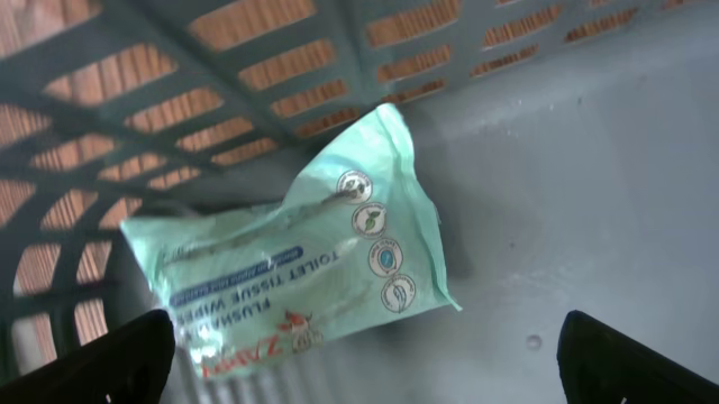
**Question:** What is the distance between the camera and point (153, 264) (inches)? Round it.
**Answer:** The depth is 6 inches.

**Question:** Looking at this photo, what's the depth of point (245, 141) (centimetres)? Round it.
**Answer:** Somewhere near 14 centimetres.

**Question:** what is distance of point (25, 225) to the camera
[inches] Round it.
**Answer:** That's 5 inches.

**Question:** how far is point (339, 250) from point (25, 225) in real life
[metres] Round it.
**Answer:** approx 0.11 metres

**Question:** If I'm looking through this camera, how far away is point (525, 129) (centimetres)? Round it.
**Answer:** Around 17 centimetres.

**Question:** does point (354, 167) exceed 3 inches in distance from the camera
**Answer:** yes

